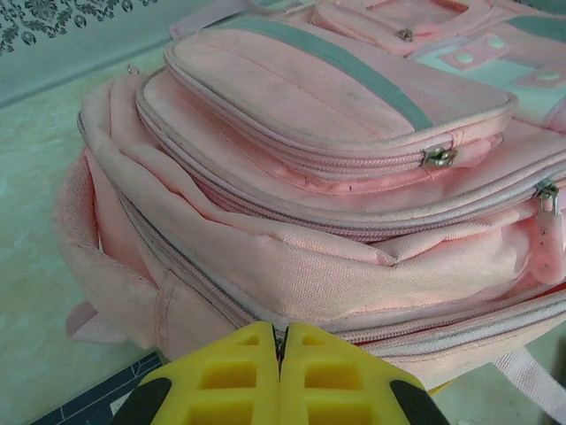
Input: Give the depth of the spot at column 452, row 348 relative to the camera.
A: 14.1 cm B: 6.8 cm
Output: A: 14.1 cm
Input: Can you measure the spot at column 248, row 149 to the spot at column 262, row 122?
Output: 1.5 cm
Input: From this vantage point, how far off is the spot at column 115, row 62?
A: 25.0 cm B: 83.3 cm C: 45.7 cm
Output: C: 45.7 cm
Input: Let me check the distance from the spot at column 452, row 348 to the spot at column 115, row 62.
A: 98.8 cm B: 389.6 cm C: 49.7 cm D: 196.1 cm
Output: C: 49.7 cm
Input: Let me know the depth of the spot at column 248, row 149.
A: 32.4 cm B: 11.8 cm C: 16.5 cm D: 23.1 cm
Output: C: 16.5 cm
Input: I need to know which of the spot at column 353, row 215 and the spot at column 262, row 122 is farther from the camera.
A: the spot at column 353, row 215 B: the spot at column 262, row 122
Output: B: the spot at column 262, row 122
